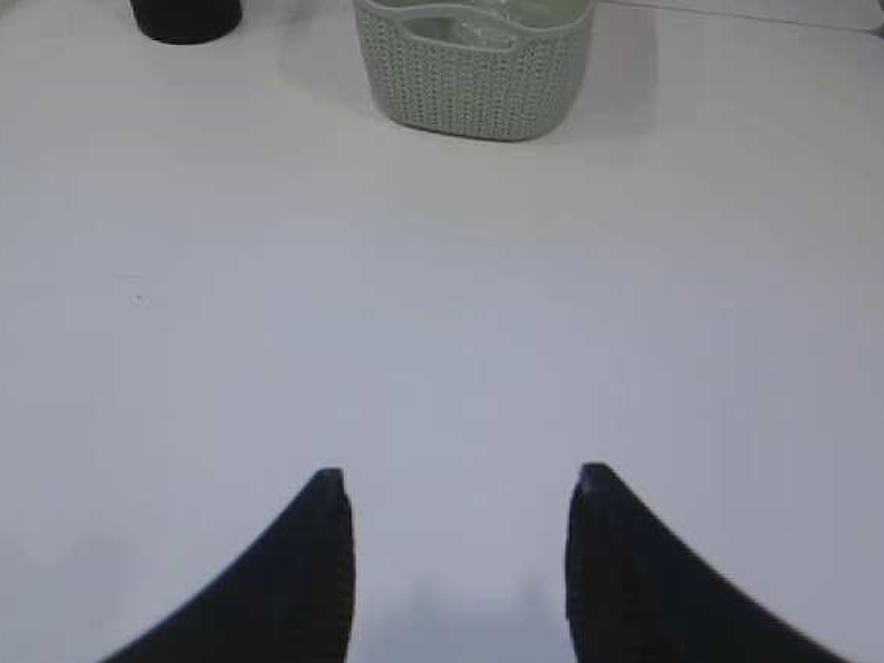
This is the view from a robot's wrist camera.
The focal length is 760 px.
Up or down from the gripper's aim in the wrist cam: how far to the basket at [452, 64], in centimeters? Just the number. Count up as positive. 2.8
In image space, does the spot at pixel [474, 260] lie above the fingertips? yes
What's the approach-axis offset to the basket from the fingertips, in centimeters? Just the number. 39.1
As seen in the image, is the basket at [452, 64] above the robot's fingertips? yes
